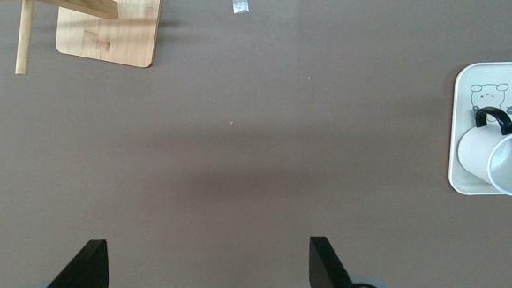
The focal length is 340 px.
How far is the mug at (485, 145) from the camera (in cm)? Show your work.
Physical size ≈ 10.9 cm
Endpoints: (485, 107), (485, 180)
Apparent size = 180 − 107 = 73 px
Distance = focal length × physical size / apparent size = 340 × 10.9 / 73 = 50.8 cm
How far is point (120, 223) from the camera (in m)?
0.611
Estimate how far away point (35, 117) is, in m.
0.586
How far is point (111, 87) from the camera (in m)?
0.572
